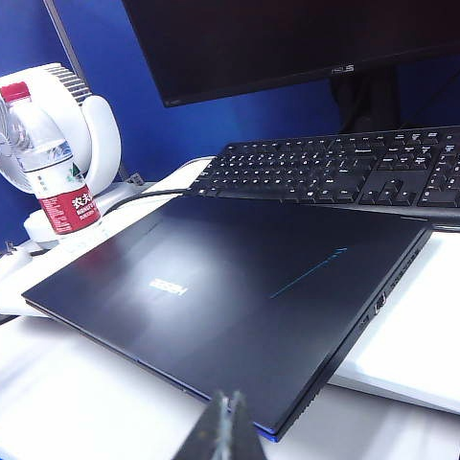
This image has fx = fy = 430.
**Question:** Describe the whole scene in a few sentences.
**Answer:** A closed dark laptop lies in the middle of a white desk, with a black keyboard and a monitor behind it. A clear plastic bottle with a red cap and a white fan-like device stand on the left, against a blue background. The dark tips of a gripper show at the bottom edge.

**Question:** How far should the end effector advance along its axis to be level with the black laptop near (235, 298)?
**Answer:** Around 0.214 m

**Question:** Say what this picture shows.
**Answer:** The picture shows a desk with a closed dark laptop, a black keyboard, a monitor, a plastic bottle and a white fan-like device, seen from above a gripper.

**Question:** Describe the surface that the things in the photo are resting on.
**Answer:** They are resting on a white tabletop.

